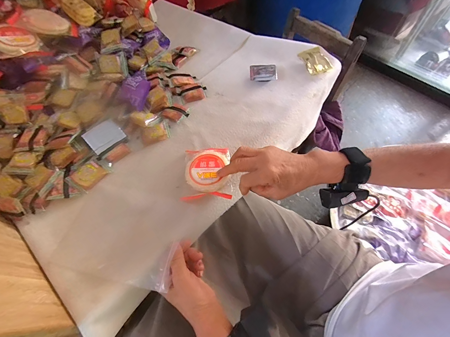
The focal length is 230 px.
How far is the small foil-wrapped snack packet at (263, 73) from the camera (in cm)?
54.4
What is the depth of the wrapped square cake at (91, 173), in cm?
43.1
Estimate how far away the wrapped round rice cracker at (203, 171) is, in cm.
41.1
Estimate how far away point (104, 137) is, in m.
0.45
